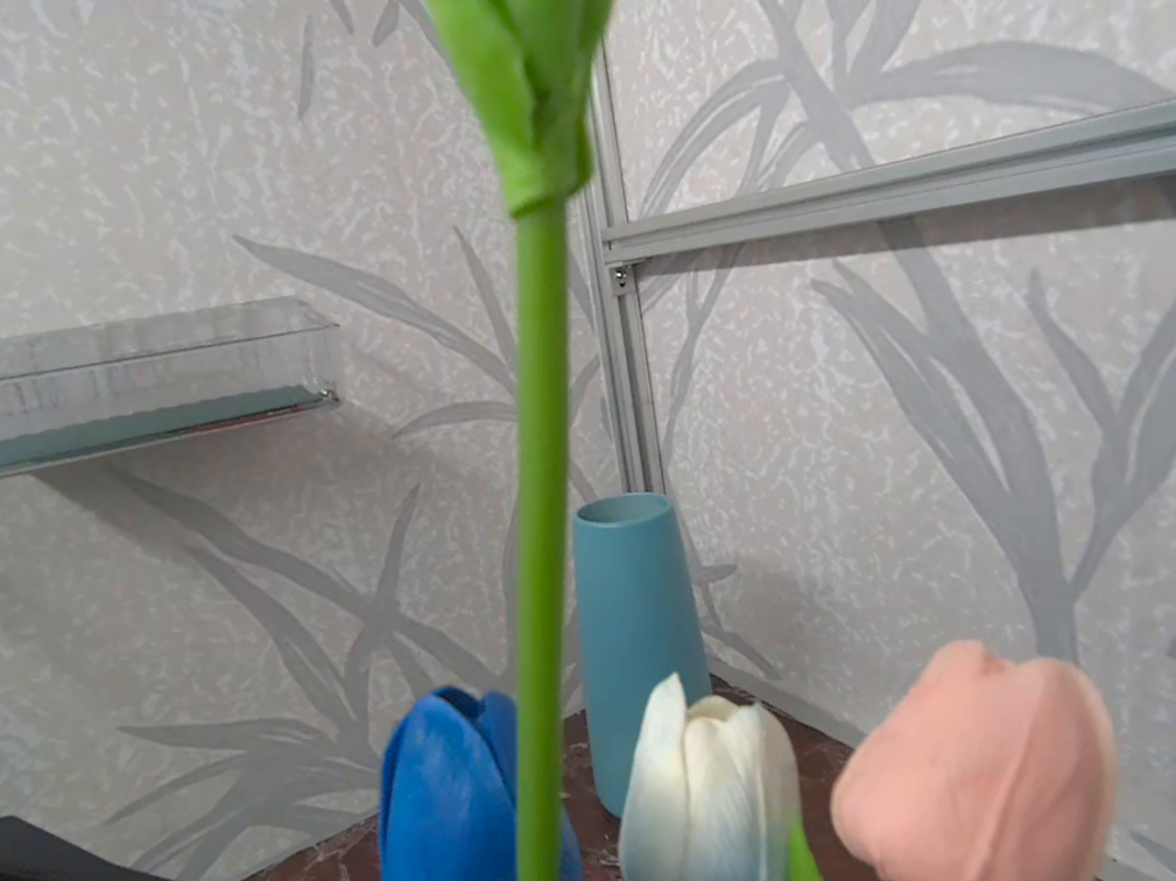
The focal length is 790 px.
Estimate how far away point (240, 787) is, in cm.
68.1
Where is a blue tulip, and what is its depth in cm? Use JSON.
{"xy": [449, 756], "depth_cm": 12.5}
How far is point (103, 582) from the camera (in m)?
0.61
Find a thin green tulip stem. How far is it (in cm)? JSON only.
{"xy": [542, 232], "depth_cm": 7.0}
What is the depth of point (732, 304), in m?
0.66
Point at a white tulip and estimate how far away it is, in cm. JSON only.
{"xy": [712, 805], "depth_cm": 15.2}
